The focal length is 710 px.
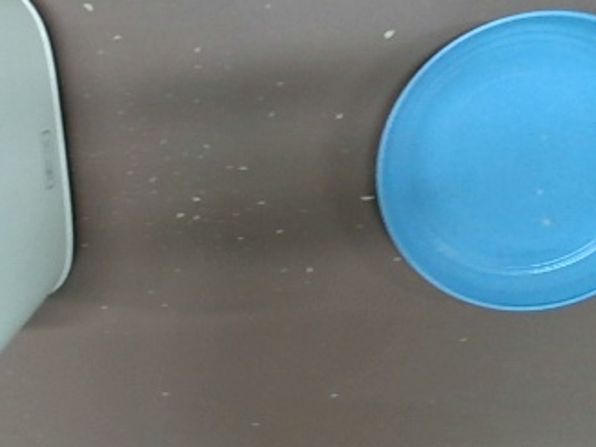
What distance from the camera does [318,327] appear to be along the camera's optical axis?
53.1cm

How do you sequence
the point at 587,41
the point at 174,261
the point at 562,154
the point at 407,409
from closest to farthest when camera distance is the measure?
the point at 587,41 → the point at 562,154 → the point at 174,261 → the point at 407,409

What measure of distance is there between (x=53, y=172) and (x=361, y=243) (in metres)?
0.218

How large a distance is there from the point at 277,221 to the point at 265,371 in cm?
12.3

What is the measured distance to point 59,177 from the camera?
0.472 metres

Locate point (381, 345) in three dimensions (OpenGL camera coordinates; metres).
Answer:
(0.062, -0.091, -0.535)

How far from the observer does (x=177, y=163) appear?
1.602ft

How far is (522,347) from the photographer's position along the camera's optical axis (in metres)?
0.533

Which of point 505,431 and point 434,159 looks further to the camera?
point 505,431

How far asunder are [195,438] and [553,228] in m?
0.316

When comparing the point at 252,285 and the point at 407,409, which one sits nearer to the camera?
the point at 252,285

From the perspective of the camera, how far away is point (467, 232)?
19.36 inches

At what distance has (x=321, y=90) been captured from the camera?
468mm

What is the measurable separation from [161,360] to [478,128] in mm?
290

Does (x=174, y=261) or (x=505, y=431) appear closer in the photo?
(x=174, y=261)

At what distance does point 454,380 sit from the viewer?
544mm

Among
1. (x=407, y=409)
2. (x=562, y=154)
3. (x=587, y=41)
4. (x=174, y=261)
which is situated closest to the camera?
(x=587, y=41)

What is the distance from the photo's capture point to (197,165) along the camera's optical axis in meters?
0.489

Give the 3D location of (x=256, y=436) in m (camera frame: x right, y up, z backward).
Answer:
(-0.034, -0.170, -0.568)

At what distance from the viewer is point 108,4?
17.74 inches

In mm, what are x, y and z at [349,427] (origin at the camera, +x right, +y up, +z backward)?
(39, -159, -562)

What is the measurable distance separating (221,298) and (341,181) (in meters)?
0.126

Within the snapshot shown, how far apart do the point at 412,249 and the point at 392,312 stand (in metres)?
0.063
